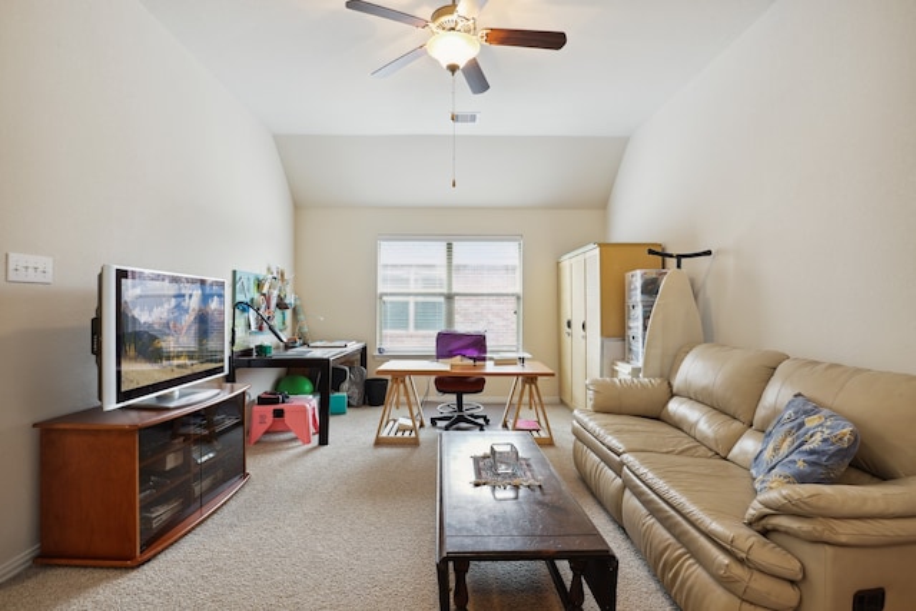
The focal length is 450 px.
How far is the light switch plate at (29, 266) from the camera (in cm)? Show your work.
Edge pixels: (6, 267), (53, 269)
Real span ≈ 21.9 cm
Span in the image = √((53 − 6)² + (269 − 267)²) = 47 px
Depth = focal length × real span ÷ span in the image = 450 × 21.9 ÷ 47 = 209.7 cm
